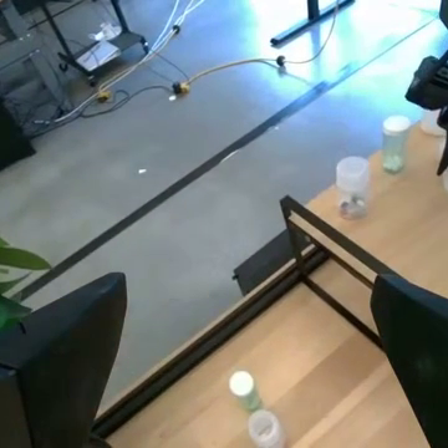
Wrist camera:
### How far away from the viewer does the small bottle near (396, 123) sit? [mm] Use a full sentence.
The camera is separated from the small bottle near (396, 123) by 418 mm.

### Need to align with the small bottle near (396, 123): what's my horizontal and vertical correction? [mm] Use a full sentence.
Getting the TCP in line with the small bottle near (396, 123) takes 180 mm to the right and 14 mm up.

